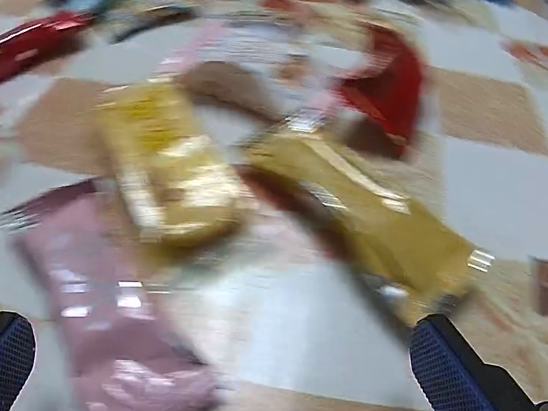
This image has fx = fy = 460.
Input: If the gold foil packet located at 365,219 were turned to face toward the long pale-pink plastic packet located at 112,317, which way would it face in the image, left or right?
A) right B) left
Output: B)
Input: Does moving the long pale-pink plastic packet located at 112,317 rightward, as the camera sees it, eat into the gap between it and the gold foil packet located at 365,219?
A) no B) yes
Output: B)
